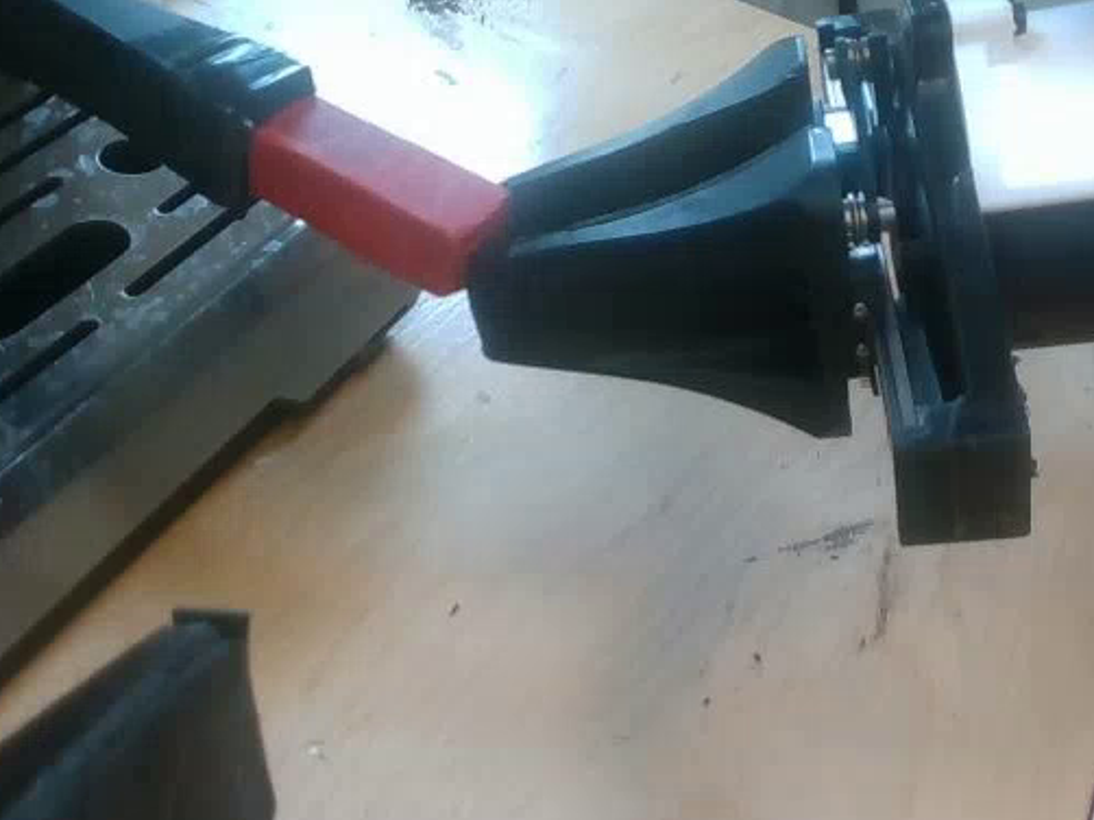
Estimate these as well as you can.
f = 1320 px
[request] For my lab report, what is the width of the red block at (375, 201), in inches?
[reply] 0.9
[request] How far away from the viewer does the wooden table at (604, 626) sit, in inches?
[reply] 14.6
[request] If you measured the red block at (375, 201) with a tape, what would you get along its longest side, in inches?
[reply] 1.9
